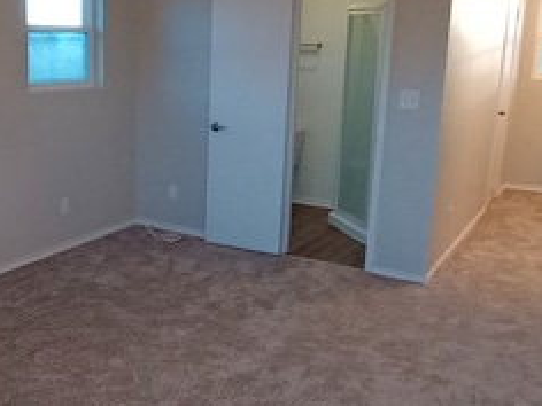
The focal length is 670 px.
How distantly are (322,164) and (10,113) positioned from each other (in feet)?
10.8

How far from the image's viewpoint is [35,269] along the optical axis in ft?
14.2

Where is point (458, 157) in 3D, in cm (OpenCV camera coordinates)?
(129, -34, 522)

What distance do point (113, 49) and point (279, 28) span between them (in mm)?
1263

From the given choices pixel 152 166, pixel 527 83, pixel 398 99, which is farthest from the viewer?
pixel 527 83

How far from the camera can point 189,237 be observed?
5.34 meters

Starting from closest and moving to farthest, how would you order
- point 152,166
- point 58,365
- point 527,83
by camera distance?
point 58,365
point 152,166
point 527,83

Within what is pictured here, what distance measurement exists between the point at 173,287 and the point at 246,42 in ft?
6.11

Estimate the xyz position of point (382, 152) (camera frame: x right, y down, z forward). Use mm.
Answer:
(689, -338, 4652)

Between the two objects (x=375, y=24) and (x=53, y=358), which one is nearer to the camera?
(x=53, y=358)

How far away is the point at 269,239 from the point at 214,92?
117 cm

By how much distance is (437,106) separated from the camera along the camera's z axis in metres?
4.45

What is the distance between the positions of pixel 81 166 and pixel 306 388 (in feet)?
8.37

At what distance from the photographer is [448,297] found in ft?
14.7

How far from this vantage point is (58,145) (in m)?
4.57

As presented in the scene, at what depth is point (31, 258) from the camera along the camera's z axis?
446cm

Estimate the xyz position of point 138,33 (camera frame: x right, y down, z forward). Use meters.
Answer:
(-1.07, -1.36, 5.20)

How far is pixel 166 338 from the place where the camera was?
138 inches

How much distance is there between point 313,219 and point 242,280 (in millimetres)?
1866

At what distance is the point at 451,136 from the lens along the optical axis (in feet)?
15.9

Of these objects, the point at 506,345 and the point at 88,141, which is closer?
the point at 506,345

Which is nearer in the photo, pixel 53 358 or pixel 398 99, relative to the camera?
pixel 53 358

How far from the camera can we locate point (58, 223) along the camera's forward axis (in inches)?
185
